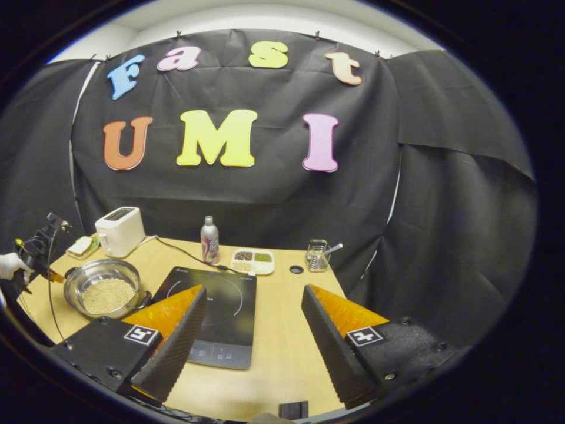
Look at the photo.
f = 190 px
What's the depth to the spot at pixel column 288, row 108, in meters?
0.711 m
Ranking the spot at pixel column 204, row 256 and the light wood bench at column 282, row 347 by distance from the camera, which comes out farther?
the spot at pixel column 204, row 256
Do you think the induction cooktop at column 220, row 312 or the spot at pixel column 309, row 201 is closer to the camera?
the induction cooktop at column 220, row 312
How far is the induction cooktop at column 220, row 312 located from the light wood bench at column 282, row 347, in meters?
0.176 m
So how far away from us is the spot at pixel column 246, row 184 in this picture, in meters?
0.772 m
